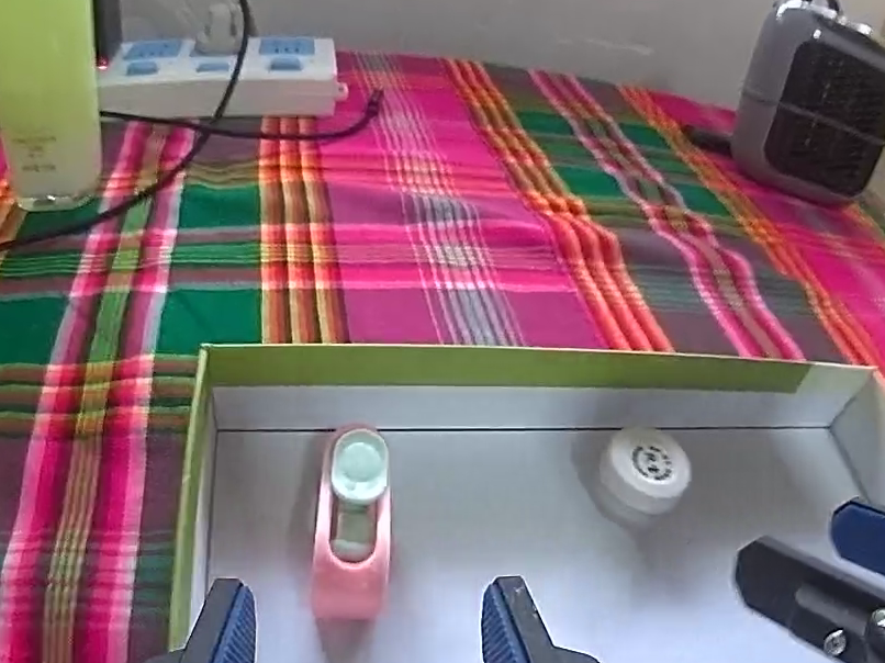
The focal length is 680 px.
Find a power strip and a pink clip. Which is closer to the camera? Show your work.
Power strip: pixel (290, 71), depth ≈ 34.1 cm
Pink clip: pixel (345, 582), depth ≈ 15.6 cm
Depths: 15.6 < 34.1
Answer: pink clip
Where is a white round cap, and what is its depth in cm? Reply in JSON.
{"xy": [643, 468], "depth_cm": 18.3}
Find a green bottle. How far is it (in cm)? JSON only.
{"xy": [40, 2], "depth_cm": 20.7}
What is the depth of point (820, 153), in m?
0.347
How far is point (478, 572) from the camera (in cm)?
17.9
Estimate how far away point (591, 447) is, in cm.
21.1
